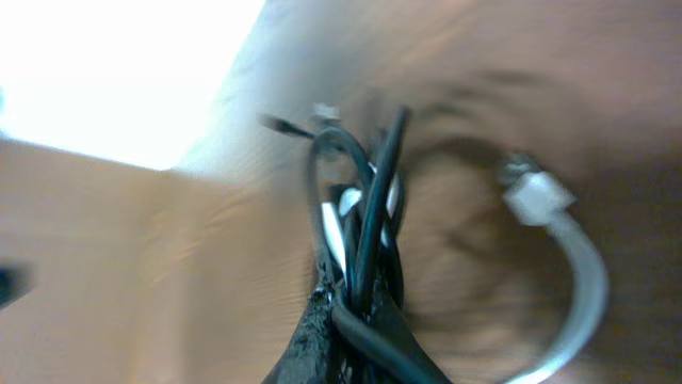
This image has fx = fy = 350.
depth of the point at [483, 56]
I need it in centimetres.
16.0
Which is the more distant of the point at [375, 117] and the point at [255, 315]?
point at [255, 315]
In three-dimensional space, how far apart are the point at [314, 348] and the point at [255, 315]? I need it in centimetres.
25.8
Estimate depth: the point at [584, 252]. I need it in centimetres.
11.0
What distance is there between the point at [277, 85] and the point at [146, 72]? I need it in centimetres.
41.9
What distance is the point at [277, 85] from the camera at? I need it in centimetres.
38.8
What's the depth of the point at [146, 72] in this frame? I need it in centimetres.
65.9
